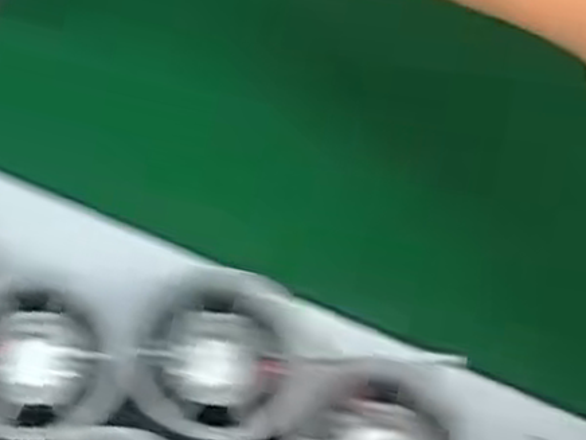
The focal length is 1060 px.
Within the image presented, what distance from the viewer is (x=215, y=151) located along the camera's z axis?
45.7 centimetres

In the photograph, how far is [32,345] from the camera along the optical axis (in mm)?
343

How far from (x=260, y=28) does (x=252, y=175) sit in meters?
0.063

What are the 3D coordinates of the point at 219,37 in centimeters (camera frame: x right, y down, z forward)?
(-3.1, -7.8, 45.2)

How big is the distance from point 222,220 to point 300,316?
108mm

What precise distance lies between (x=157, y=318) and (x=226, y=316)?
23 mm

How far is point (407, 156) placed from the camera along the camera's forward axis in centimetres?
47.0

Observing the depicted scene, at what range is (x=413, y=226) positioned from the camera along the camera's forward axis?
1.542 feet

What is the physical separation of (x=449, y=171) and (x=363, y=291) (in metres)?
0.062

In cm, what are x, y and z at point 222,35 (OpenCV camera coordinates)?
(-3.0, -7.8, 45.2)

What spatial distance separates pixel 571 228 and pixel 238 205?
0.132 meters

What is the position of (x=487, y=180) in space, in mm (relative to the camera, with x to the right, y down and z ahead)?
(78, -17, 469)

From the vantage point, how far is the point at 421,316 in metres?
0.467

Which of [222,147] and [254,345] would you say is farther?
[222,147]

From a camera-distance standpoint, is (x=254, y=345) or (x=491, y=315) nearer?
(x=254, y=345)

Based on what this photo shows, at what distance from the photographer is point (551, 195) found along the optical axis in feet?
1.521

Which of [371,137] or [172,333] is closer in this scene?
[172,333]

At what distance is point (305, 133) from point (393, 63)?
0.153 ft

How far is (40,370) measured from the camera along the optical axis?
34.2 cm

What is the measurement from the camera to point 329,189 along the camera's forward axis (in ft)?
1.535

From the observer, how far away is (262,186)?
1.518ft
